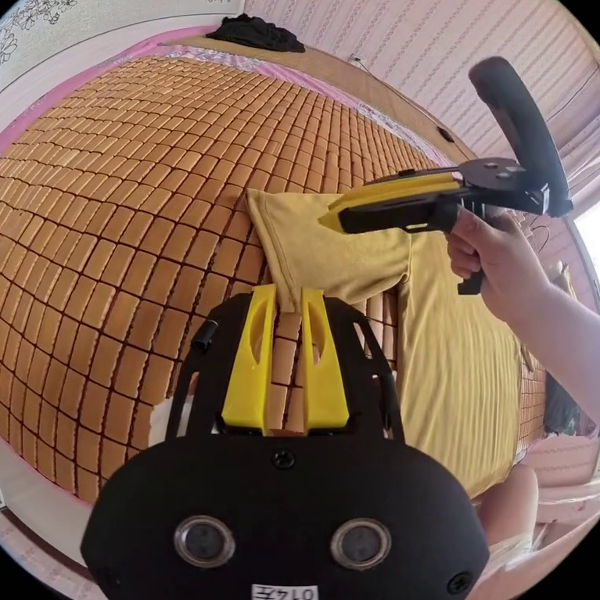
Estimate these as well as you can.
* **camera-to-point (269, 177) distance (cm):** 25
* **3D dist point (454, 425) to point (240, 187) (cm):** 43
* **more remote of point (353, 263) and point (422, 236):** point (422, 236)
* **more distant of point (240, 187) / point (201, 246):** point (240, 187)
